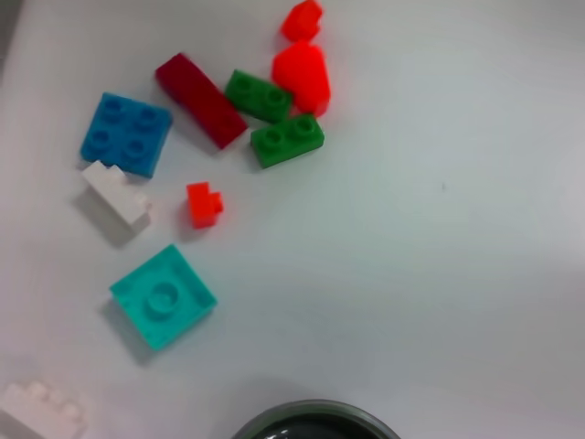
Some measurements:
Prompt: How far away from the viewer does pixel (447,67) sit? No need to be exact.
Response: 29 cm

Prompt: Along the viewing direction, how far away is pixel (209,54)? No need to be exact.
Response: 28 cm

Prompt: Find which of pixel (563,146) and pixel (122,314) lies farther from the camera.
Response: pixel (563,146)

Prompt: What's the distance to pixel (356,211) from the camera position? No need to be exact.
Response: 26 cm

